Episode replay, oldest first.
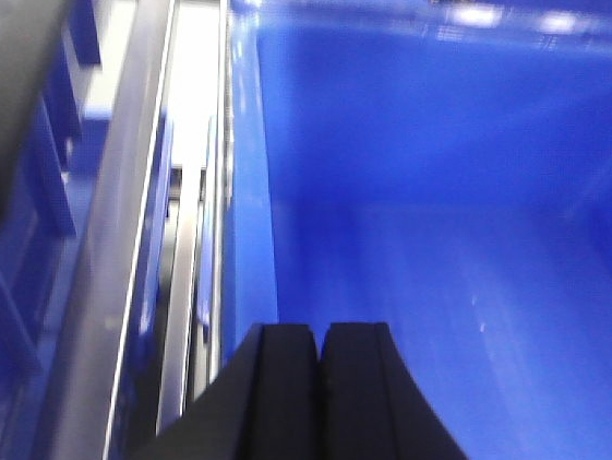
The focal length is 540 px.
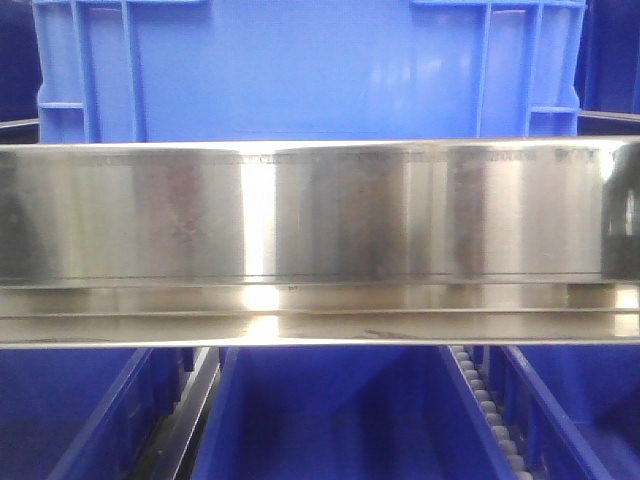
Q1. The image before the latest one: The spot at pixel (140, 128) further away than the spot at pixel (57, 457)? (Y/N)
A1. Y

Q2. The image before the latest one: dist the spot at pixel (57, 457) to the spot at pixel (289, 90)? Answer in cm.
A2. 25.0cm

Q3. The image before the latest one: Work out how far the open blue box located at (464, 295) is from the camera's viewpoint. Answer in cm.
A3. 42.1cm

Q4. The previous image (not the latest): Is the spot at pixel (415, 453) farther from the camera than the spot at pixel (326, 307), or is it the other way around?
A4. the spot at pixel (326, 307)

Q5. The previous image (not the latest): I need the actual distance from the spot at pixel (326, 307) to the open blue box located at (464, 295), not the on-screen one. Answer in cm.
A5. 11.1cm

